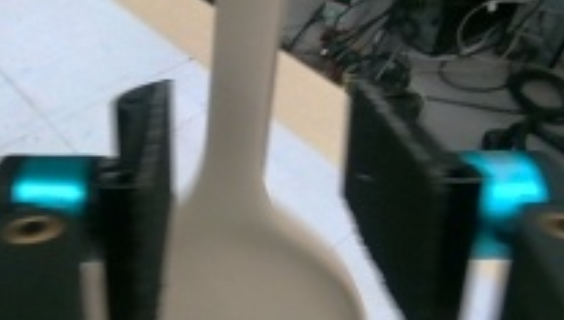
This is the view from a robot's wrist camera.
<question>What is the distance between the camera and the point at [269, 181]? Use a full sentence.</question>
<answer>In camera coordinates, the point at [269, 181] has a depth of 40 cm.</answer>
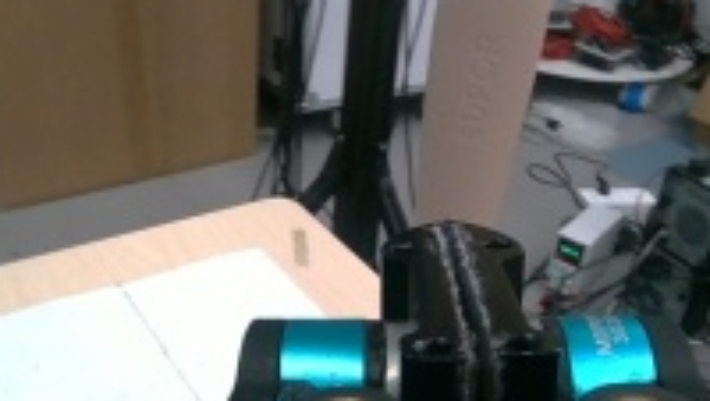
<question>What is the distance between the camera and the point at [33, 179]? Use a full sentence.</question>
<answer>In camera coordinates, the point at [33, 179] has a depth of 193 cm.</answer>
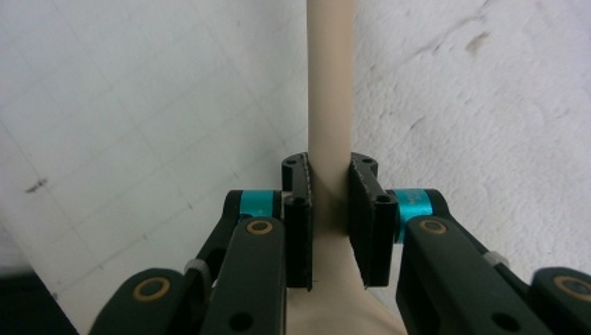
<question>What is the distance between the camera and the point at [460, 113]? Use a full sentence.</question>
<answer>In camera coordinates, the point at [460, 113] has a depth of 12 cm.</answer>
